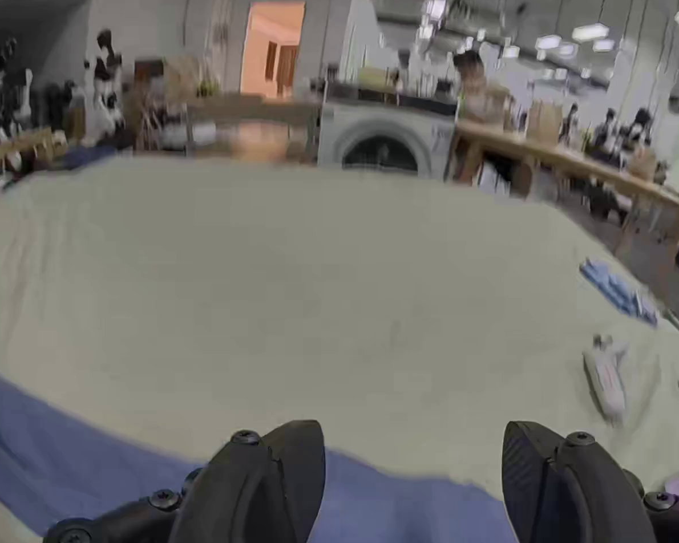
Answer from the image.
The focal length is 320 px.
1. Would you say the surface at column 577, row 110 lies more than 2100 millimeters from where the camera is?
yes
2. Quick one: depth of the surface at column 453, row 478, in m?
0.213 meters
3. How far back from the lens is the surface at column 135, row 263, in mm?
449 millimeters
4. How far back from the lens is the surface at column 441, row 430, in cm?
25.4 centimeters
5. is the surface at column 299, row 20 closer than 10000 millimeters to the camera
yes
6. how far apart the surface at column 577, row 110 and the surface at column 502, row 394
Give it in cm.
704.5 centimeters
